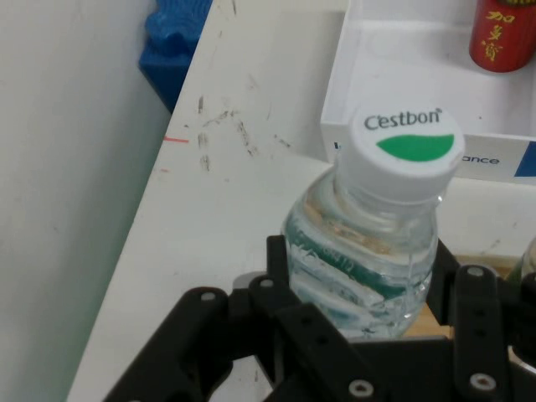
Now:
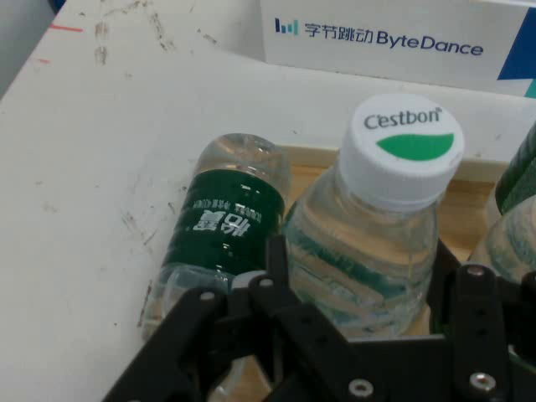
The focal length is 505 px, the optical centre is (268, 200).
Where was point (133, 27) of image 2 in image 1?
[225, 136]
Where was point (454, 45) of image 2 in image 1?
[475, 158]
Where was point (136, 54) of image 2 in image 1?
[230, 161]
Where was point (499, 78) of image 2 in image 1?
[516, 175]
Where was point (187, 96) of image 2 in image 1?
[271, 196]
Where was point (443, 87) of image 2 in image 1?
[471, 179]
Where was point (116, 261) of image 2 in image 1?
hidden
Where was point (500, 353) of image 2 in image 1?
on the gripper
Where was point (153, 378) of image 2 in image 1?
on the gripper
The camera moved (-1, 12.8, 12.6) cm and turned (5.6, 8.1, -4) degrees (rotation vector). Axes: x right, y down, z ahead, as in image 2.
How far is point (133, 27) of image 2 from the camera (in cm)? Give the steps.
Match in image 1: (225, 136)
Lens distortion: small
With the camera's turn undone = (225, 136) rotated by (-5.6, -8.1, 4) degrees = (155, 179)
Disparity in y = 179 - 27 = 152 px
Pixels from centre = 179 - 200 = -21 px
Depth = (focal length * move down - pixels from centre * move ahead) / disparity = (505 * 12.8 - (-21) * 12.6) / 152 = (6464 - (-264.6)) / 152 = 6728.6 / 152 = 44.3 cm
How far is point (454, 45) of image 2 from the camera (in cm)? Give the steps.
Match in image 1: (475, 158)
Lens distortion: small
With the camera's turn undone = (475, 158) rotated by (-5.6, -8.1, 4) degrees = (396, 220)
Disparity in y = 220 - 45 = 175 px
Pixels from centre = 220 - 200 = 20 px
Depth = (focal length * move down - pixels from centre * move ahead) / disparity = (505 * 12.8 - 20 * 12.6) / 175 = (6464 - 252) / 175 = 6212 / 175 = 35.5 cm
